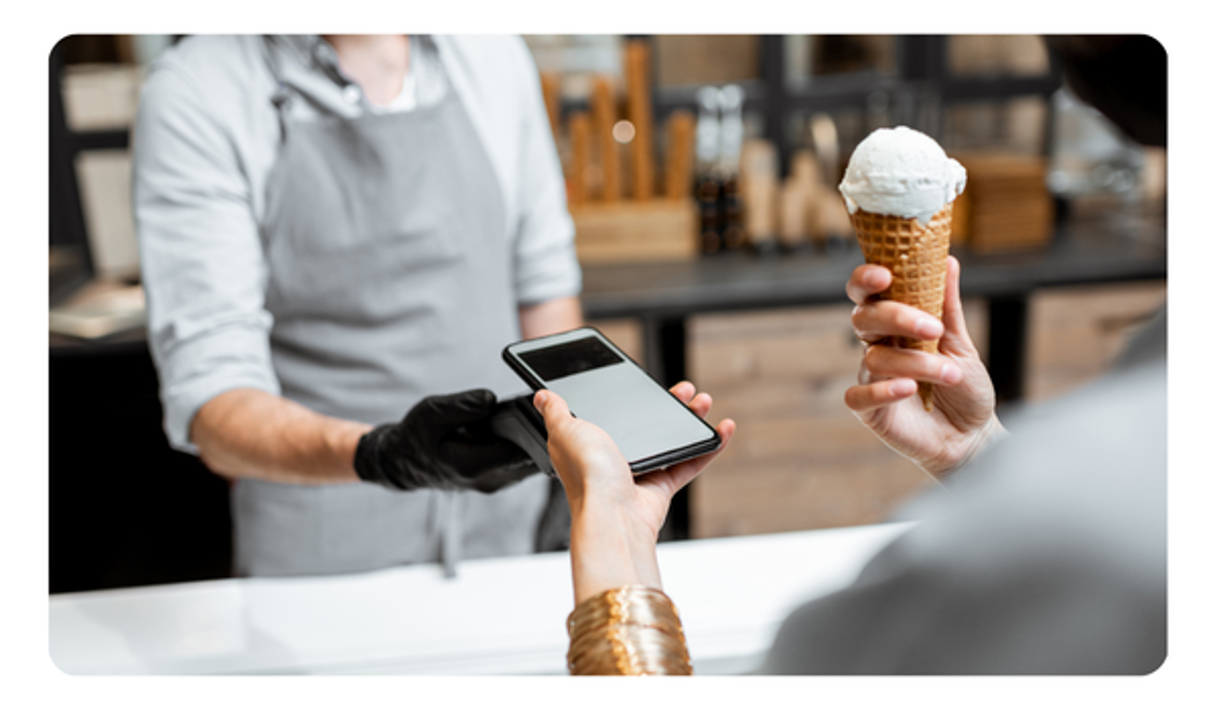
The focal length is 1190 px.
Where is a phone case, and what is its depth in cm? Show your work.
Pixel: (641, 461)
Edge pixels: (512, 343), (706, 453)
Size in pixels = √((706 - 512)² + (453 - 343)²) = 223 px
Real size ≈ 16.5 cm
Depth = focal length × real size / size in pixels = 1190 × 16.5 / 223 = 88.0 cm
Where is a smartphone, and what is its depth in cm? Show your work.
Pixel: (613, 396)
Edge pixels: (522, 341), (706, 453)
Size in pixels = √((706 - 522)² + (453 - 341)²) = 215 px
Real size ≈ 16.9 cm
Depth = focal length × real size / size in pixels = 1190 × 16.9 / 215 = 93.5 cm
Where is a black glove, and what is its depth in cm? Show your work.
Pixel: (443, 449)
Edge pixels: (355, 451), (518, 447)
Size in pixels = √((518 - 355)² + (451 - 447)²) = 163 px
Real size ≈ 14.5 cm
Depth = focal length × real size / size in pixels = 1190 × 14.5 / 163 = 105.9 cm
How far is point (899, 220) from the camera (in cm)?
85.4
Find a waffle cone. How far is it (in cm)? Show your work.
Pixel: (909, 268)
Edge pixels: (899, 218), (932, 410)
Size in pixels = √((932 - 899)² + (410 - 218)²) = 195 px
Real size ≈ 14.2 cm
Depth = focal length × real size / size in pixels = 1190 × 14.2 / 195 = 86.7 cm
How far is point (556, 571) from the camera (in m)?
1.182
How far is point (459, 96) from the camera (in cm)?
131.4
